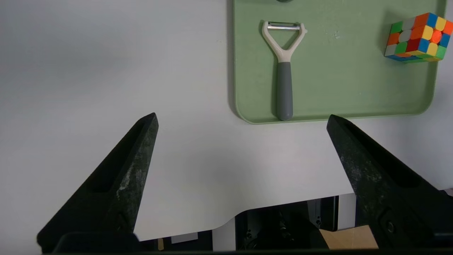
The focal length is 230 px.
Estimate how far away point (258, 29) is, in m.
0.33
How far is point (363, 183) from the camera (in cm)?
9.4
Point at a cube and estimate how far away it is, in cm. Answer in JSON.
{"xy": [417, 37], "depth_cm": 33.8}
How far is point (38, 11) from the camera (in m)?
0.26
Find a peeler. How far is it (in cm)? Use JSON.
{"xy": [284, 71], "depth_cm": 32.9}
